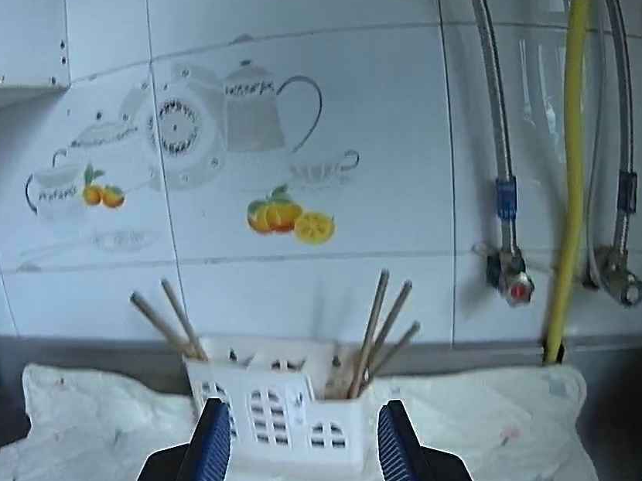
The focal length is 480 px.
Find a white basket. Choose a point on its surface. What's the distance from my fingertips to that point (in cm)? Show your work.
Where the fingertips would meet: pixel (303, 424), depth ≈ 12.9 cm
White basket: pixel (272, 383), depth ≈ 47.0 cm
Forward = object depth − fingertip depth = 47.0 − 12.9 = 34.1 cm
Right of the fingertips ≈ -2.8 cm
Down from the fingertips ≈ 5.3 cm
Distance = √(forward² + right² + down²) = √(34.1² + (-2.8)² + 5.3²) = 34.6 cm
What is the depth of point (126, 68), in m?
0.50
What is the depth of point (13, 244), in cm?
62.6
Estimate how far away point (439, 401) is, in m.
0.53
